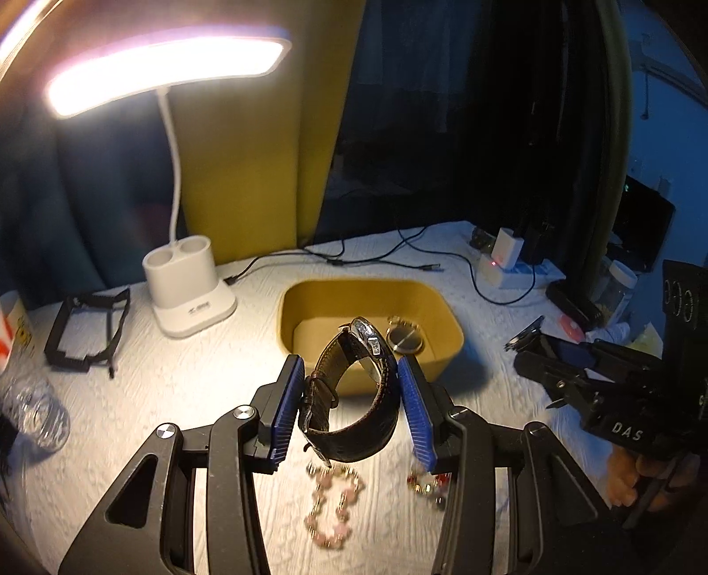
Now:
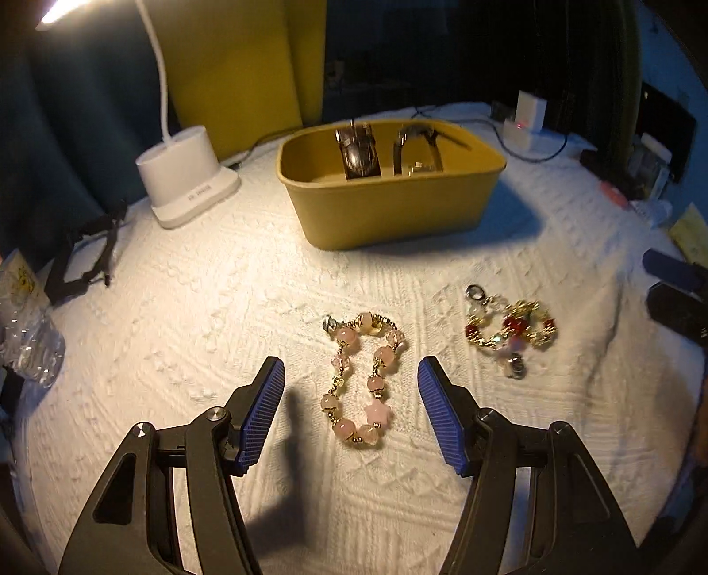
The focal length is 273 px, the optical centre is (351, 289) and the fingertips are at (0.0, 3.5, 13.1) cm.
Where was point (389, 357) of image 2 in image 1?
[351, 495]
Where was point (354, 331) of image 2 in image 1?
[328, 475]
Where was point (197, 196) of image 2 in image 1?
[196, 311]
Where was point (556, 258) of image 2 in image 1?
[494, 413]
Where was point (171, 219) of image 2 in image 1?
[173, 331]
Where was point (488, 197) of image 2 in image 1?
[446, 365]
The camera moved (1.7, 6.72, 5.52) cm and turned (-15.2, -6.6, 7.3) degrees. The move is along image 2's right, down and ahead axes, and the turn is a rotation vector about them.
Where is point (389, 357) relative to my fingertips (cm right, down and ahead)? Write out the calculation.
Match in image 1: (351, 495)
Lens distortion: too large to triangulate
Depth ≈ 12.8 cm
Right of the camera = (x − centre x) × depth / focal length = (389 − 351) × 12.8 / 273 = 1.8 cm
Down from the camera = (y − centre y) × depth / focal length = (357 − 289) × 12.8 / 273 = 3.2 cm
Offset = (right, down, depth) − fingertips = (1.8, 3.2, 12.8) − (0.0, 3.5, 13.1) = (1.8, -0.3, -0.3) cm
Would the fingertips close on that exact spot? yes
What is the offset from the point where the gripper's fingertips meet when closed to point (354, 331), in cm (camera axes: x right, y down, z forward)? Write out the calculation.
Match in image 1: (328, 475)
Lens distortion: too large to triangulate
Depth ≈ 13.9 cm
Right of the camera = (x − centre x) × depth / focal length = (354 − 351) × 13.9 / 273 = 0.2 cm
Down from the camera = (y − centre y) × depth / focal length = (331 − 289) × 13.9 / 273 = 2.1 cm
Offset = (right, down, depth) − fingertips = (0.2, 2.1, 13.9) − (0.0, 3.5, 13.1) = (0.2, -1.4, 0.8) cm
Would the fingertips close on that exact spot? maybe
